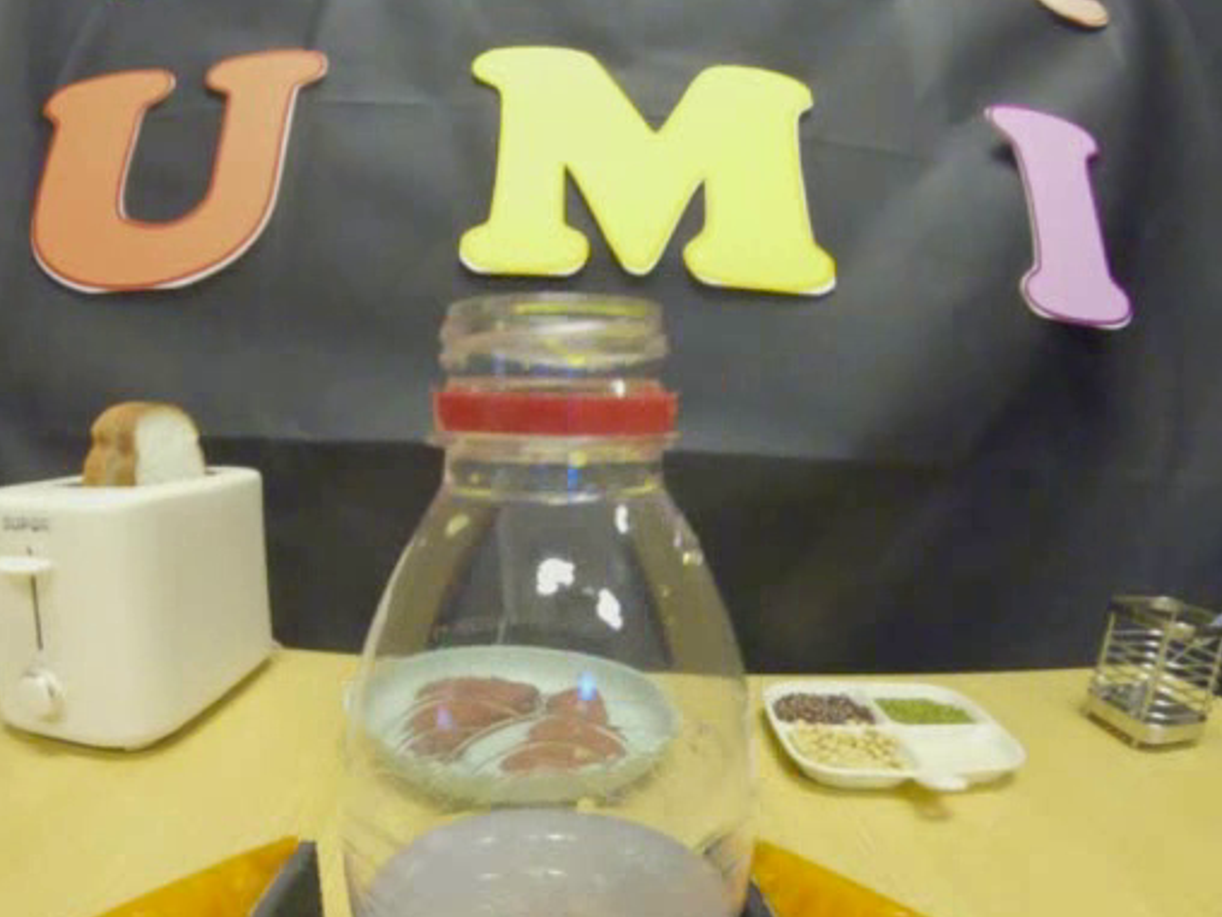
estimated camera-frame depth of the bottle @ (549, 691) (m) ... 0.094
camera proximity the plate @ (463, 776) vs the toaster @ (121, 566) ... plate
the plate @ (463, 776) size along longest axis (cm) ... 4.2
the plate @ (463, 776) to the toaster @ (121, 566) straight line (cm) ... 34.9
